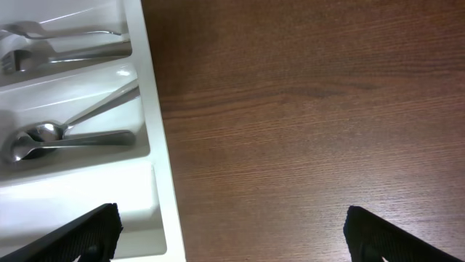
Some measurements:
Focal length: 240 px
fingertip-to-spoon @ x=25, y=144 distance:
33.8cm.
